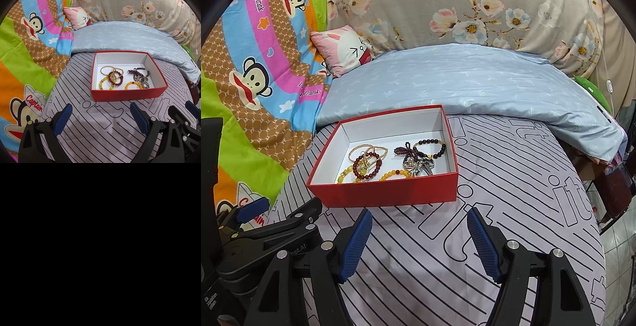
Which one is more distant from the lens: the red box at (125, 95) or the pink bunny pillow at (80, 17)?
A) the red box
B) the pink bunny pillow
Answer: B
Check which of the light blue duvet at (125, 37) and the point at (146, 55) is farther from the camera.
A) the light blue duvet at (125, 37)
B) the point at (146, 55)
Answer: A
Report the depth value at the point at (121, 41).
A) 0.408 m
B) 0.241 m
Answer: A
Ranking the point at (49, 98) and the point at (53, 57) by distance from the camera, which comes out farther?
A) the point at (53, 57)
B) the point at (49, 98)
Answer: A
